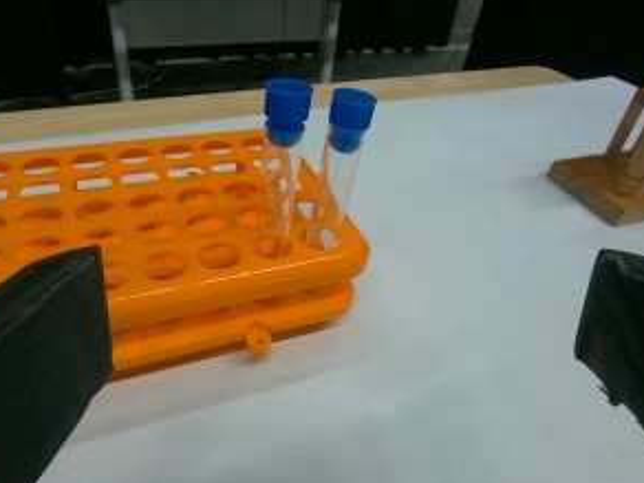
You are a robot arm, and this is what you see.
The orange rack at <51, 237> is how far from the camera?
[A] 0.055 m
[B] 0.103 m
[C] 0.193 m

C

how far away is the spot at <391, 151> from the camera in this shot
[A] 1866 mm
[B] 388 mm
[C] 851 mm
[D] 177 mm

B

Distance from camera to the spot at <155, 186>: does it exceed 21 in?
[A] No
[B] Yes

A

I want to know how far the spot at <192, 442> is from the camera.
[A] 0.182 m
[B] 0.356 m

A

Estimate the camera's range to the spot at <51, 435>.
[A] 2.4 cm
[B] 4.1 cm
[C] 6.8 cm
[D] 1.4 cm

C

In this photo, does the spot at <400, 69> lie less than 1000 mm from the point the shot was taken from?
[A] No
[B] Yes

A

